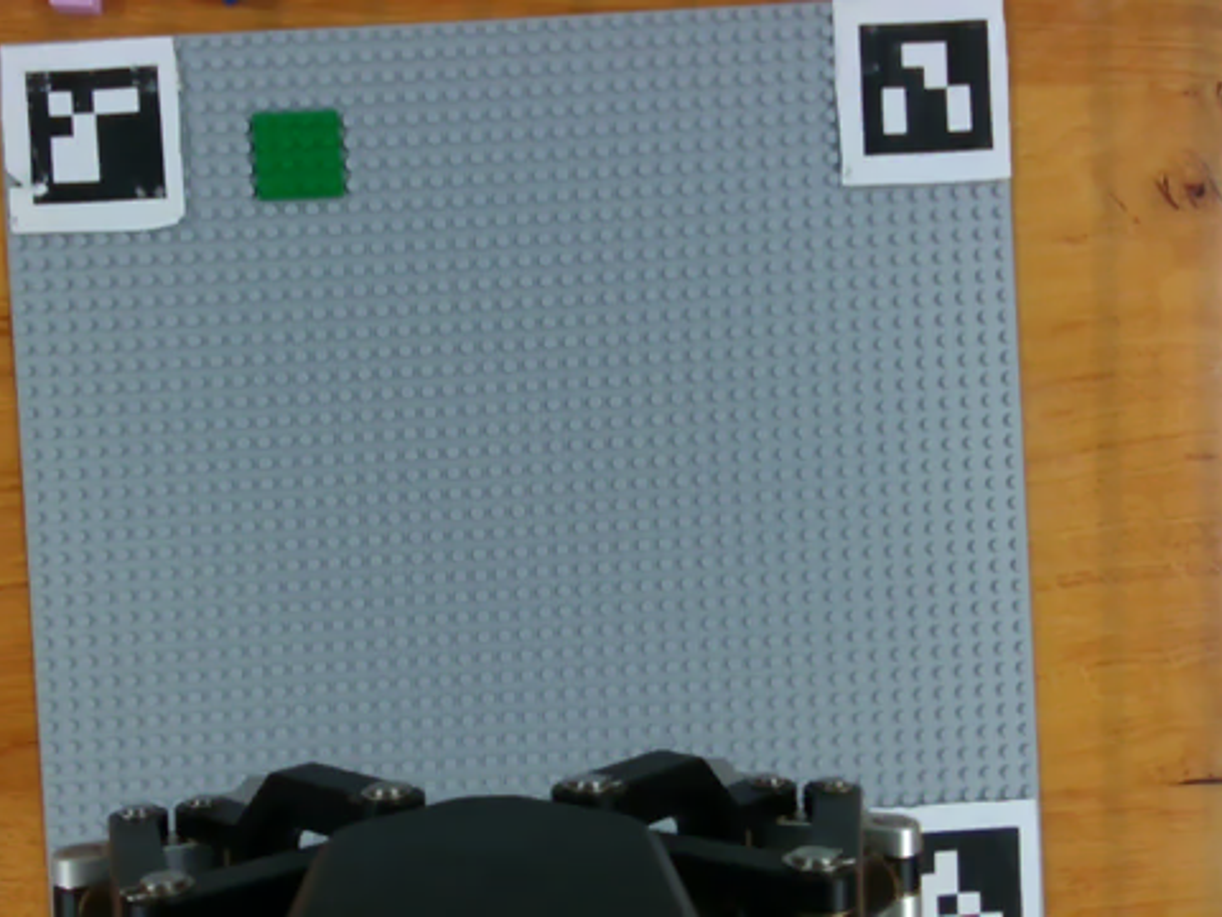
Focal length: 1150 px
- breadth of the green block at (296, 138): 0.034 meters.
- measured depth of the grey baseplate at (523, 457): 0.442 meters.
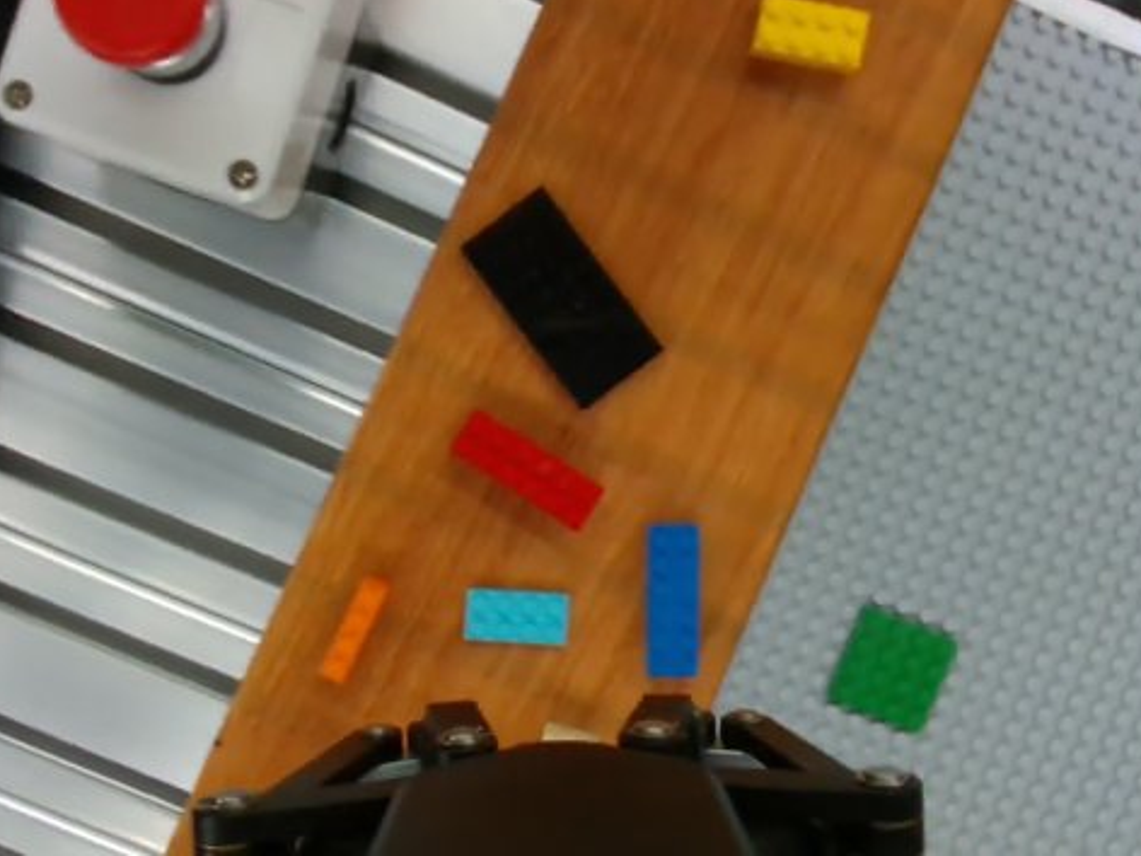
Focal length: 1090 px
- measured depth of the baseplate at (1064, 496): 0.350 meters.
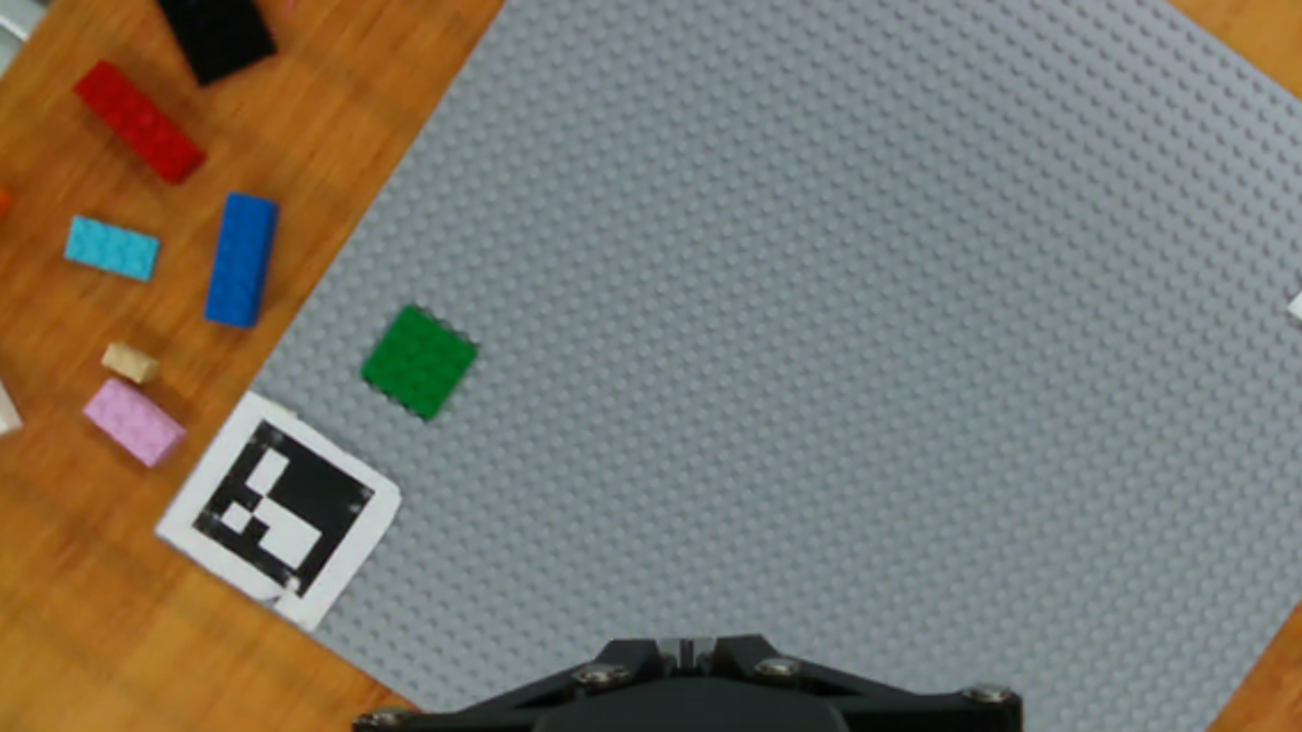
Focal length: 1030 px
- measured depth of the baseplate at (861, 229): 0.393 meters.
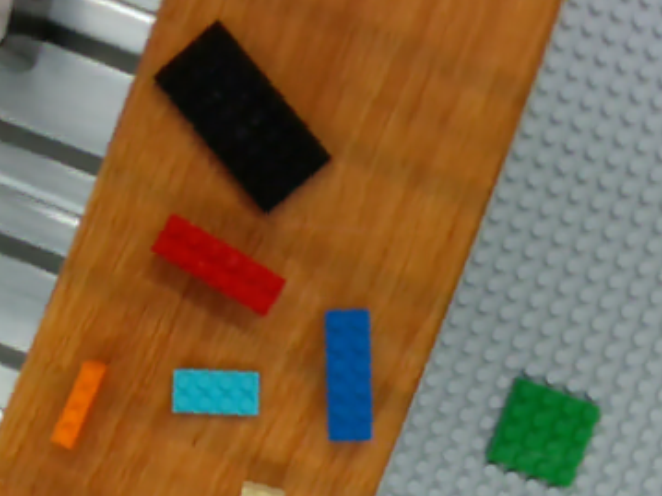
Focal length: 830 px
- measured depth of the grey baseplate at (640, 295): 0.318 meters.
